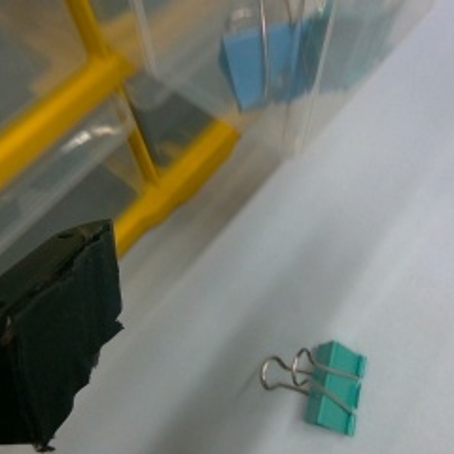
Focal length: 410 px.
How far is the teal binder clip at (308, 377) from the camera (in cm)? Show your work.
True span ≈ 5.3 cm
Edges: (264, 363), (358, 394)
Span in the image = √((358 − 264)² + (394 − 363)²) = 99 px
Distance from the camera = focal length × true span ÷ span in the image = 410 × 5.3 ÷ 99 = 21.9 cm
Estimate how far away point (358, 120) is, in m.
0.308
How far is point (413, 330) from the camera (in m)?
0.240
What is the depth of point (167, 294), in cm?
24.7
